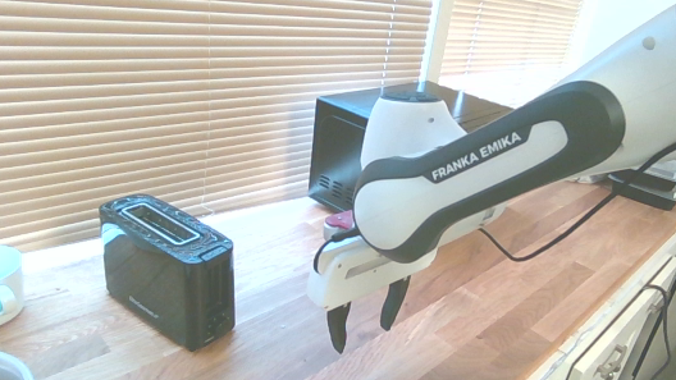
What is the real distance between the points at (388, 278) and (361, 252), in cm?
8.0
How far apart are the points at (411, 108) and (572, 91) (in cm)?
20.6
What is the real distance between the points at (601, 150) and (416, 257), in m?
0.184
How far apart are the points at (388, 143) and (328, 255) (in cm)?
14.3
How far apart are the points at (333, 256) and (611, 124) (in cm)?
33.3
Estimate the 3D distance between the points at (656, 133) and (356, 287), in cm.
37.9
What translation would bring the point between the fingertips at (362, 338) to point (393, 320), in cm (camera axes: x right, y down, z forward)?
4.2, -2.1, 1.7
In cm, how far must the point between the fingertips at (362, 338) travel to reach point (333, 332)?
6.2
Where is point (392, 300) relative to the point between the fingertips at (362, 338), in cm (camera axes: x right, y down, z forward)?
4.1, -5.3, 0.2
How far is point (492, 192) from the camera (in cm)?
39.6
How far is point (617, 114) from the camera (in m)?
0.348
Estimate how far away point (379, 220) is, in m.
0.451
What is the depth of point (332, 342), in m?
0.679
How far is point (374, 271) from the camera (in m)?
0.630
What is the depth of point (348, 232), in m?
0.588
